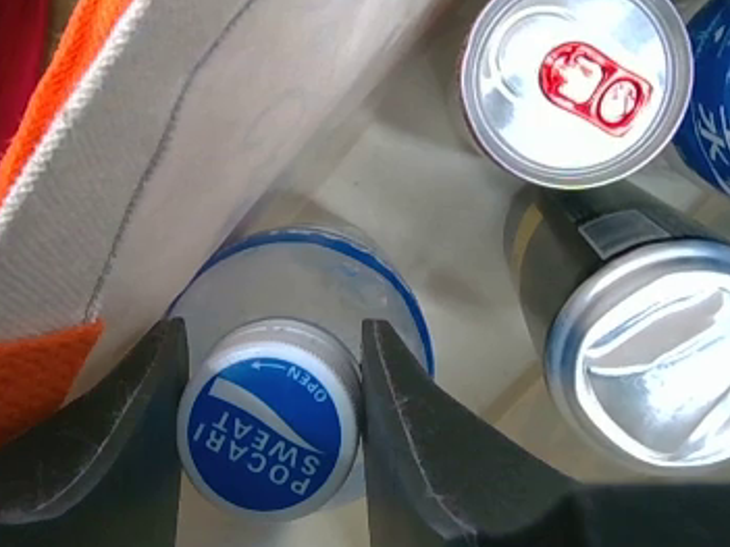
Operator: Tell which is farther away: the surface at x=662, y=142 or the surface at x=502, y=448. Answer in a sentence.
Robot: It would be the surface at x=662, y=142.
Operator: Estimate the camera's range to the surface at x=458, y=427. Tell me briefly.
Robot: Roughly 9.5cm from the viewpoint.
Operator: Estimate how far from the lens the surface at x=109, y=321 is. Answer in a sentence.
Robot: That's 11.6cm.
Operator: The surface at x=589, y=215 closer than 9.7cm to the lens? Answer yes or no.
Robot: No
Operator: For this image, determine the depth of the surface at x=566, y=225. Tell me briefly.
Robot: Looks like 23.1cm.
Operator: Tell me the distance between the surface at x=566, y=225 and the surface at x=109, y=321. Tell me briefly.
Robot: approx 14.8cm
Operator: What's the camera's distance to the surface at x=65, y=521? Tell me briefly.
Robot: Depth: 7.0cm.
